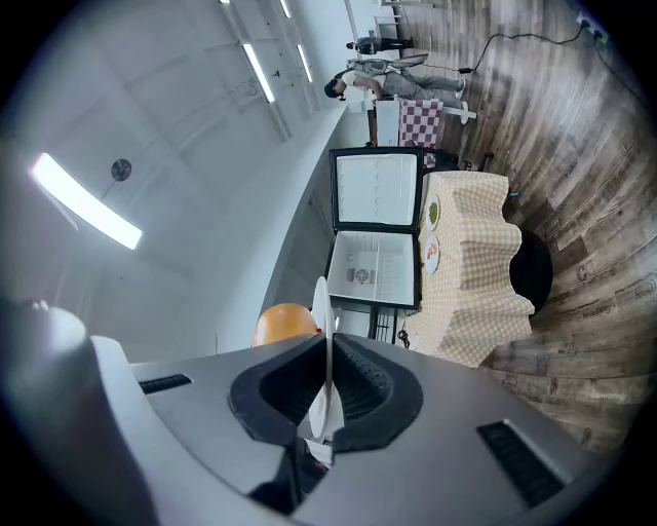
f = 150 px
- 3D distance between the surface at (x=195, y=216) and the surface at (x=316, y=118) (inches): 176.6
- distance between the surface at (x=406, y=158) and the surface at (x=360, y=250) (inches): 24.0
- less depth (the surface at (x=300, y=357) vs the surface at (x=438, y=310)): surface at (x=300, y=357)
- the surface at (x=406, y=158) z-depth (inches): 23.5
